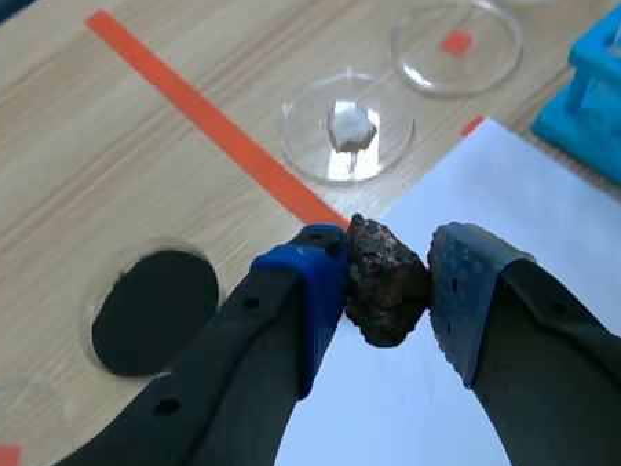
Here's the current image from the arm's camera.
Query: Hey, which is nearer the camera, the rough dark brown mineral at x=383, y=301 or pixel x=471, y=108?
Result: The rough dark brown mineral at x=383, y=301.
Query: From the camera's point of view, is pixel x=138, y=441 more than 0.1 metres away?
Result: No.
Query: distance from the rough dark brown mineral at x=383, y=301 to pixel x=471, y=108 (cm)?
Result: 26.3 centimetres.
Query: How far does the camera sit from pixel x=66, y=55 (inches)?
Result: 18.0 inches.
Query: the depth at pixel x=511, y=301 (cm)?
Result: 10.2 centimetres.
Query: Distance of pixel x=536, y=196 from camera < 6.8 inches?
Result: No.
